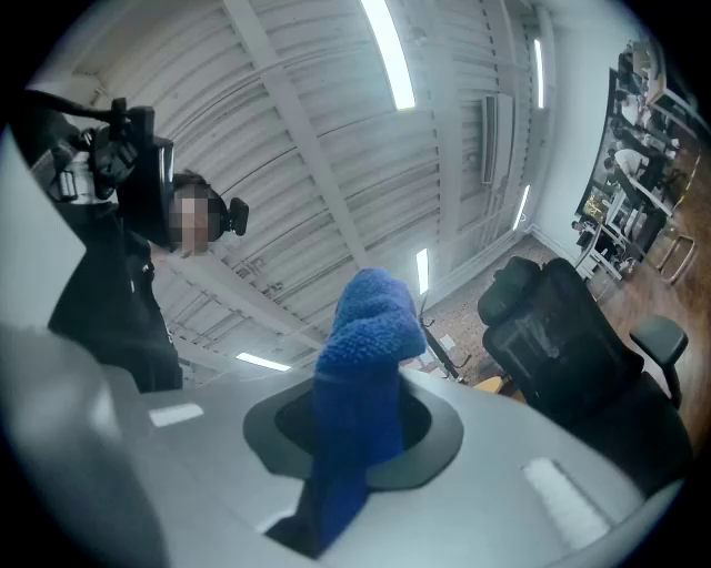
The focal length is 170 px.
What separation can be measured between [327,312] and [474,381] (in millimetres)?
3022

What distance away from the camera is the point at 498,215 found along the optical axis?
8.761 feet

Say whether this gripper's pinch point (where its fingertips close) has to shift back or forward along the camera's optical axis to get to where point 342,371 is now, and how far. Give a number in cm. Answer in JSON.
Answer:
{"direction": "back", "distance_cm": 4.4}

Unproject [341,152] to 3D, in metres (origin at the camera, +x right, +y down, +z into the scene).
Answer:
(-0.162, -1.296, 1.440)

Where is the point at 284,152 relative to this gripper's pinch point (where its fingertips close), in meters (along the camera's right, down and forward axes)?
(-0.661, -1.238, 1.140)

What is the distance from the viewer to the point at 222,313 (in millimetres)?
2081

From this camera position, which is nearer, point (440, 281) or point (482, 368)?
point (482, 368)

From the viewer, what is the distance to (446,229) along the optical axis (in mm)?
2681

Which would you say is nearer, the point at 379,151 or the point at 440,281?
the point at 379,151

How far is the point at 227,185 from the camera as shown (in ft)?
3.93

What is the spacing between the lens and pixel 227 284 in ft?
5.24

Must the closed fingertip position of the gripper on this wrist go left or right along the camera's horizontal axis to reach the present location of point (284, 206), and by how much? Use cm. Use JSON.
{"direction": "left", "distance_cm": 75.4}

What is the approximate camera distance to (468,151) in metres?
1.80

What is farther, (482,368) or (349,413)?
(482,368)

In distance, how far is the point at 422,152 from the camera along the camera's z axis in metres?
1.70

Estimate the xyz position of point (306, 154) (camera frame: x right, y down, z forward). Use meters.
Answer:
(-0.444, -1.089, 1.208)

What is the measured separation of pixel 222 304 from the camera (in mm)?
1992

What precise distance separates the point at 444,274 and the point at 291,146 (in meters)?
3.48

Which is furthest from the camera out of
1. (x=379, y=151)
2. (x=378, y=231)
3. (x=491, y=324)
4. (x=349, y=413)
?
(x=378, y=231)

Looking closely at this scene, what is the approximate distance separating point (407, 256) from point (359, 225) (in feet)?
3.95

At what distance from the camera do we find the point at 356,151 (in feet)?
4.85

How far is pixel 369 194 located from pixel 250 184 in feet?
4.23

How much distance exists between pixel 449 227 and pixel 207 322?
4.25 metres

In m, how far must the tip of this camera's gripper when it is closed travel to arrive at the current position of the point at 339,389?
0.04

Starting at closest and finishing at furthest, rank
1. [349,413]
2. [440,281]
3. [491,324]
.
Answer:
[349,413] → [491,324] → [440,281]

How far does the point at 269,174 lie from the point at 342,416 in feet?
6.06

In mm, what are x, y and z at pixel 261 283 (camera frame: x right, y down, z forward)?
(-1283, 28, 2064)
